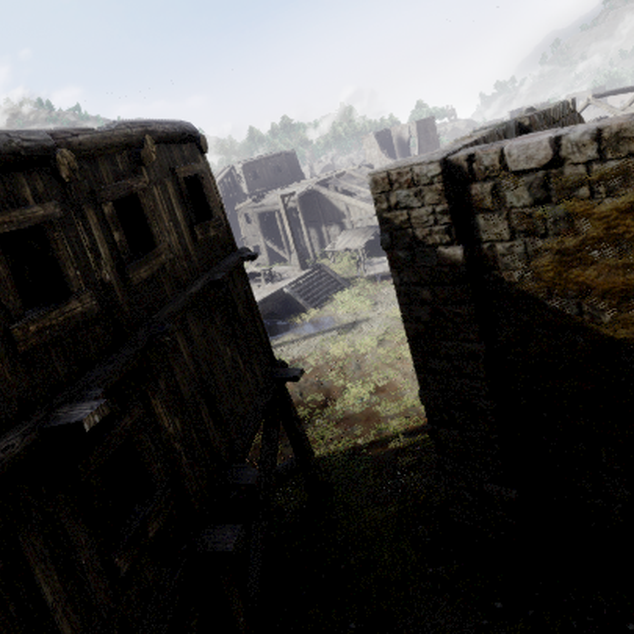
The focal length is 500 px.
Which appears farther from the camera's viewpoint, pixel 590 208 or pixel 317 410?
pixel 317 410

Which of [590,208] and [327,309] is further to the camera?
[327,309]

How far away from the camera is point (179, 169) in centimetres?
852

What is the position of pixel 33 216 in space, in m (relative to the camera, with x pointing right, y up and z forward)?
(-3.16, 1.10, 5.18)

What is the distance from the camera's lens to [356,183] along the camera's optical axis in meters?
39.6

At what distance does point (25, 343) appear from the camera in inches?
192

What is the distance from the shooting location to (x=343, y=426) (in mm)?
17320

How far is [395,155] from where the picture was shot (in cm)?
5993

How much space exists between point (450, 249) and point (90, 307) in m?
5.40

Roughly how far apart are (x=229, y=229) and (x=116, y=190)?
12.5ft

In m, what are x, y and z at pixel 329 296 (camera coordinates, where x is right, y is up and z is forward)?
(0.64, 1.22, 28.84)

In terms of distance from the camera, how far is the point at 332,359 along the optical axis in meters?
21.4

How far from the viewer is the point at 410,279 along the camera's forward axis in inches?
344

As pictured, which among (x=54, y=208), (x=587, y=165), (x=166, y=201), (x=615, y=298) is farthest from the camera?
(x=166, y=201)

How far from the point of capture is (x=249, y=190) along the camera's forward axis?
4795 cm

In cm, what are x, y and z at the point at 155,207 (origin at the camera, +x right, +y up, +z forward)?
(-263, 178, 779)

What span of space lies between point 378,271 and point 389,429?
1487 centimetres

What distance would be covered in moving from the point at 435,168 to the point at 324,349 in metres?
15.3

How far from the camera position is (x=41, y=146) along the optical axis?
5.48 meters

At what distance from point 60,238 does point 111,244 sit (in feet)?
3.28

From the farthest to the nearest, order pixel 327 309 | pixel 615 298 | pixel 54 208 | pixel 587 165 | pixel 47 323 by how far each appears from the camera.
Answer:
pixel 327 309 > pixel 615 298 > pixel 587 165 > pixel 54 208 > pixel 47 323

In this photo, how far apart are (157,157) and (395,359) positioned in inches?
566

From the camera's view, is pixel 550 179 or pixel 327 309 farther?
pixel 327 309
